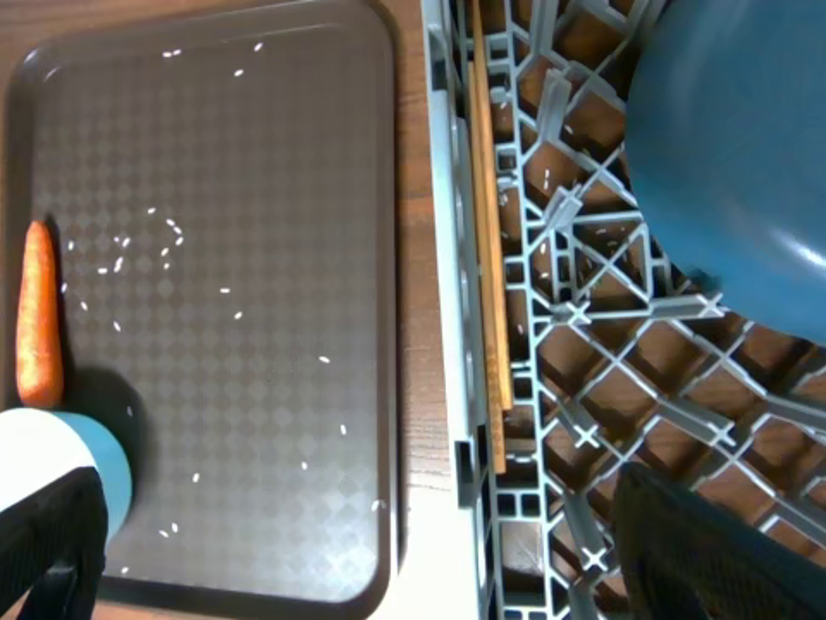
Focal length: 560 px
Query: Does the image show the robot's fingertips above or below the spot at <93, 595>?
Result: above
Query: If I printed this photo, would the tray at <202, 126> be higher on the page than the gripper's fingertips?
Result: yes
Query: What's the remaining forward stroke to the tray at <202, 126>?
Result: 33.7 centimeters
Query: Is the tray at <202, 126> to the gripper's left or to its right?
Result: left
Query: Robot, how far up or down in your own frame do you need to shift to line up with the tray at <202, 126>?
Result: 2.4 centimeters up
